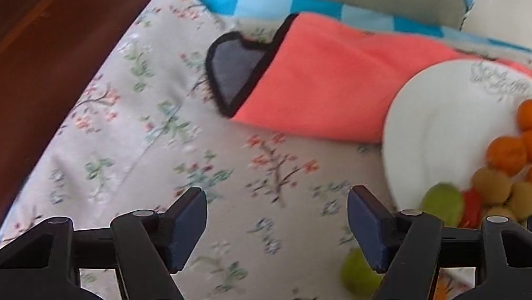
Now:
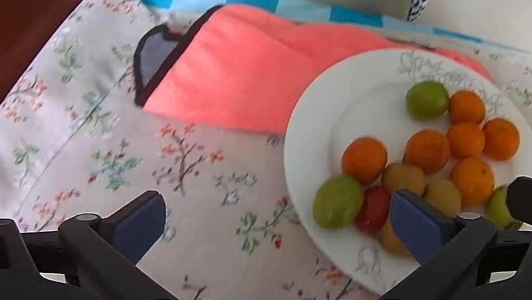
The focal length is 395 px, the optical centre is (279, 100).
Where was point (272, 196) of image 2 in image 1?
hidden
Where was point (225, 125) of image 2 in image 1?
[314, 135]
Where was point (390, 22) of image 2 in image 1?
[449, 33]
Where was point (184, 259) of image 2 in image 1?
[291, 271]
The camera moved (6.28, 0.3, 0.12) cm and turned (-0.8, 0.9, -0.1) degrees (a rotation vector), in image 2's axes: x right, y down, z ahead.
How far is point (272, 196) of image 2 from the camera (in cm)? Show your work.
Same point in image 1: hidden, so can't triangulate
Depth ≈ 25.8 cm
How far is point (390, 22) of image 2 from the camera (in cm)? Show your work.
Same point in image 1: (449, 33)
Lens distortion: too large to triangulate
Depth ≈ 39.7 cm
